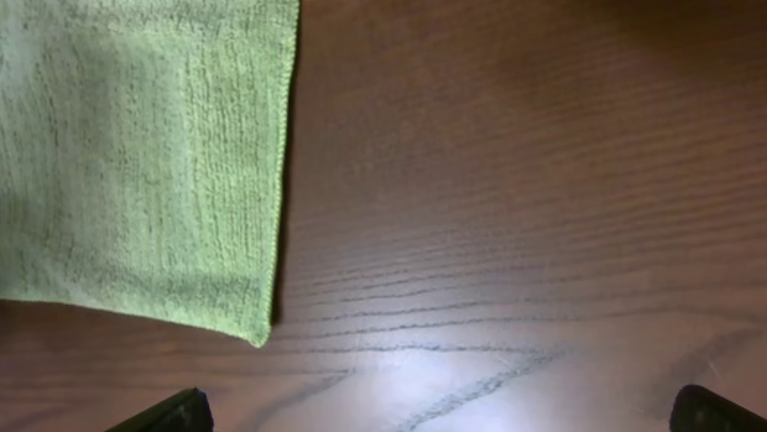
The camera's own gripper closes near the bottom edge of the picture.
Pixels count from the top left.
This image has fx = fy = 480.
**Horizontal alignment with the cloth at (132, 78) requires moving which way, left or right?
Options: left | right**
left

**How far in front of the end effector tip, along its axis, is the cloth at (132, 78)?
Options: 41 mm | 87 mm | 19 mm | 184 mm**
184 mm

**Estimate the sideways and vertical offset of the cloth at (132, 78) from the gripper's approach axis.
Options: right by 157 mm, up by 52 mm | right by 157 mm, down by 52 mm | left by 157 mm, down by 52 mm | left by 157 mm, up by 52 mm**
left by 157 mm, up by 52 mm

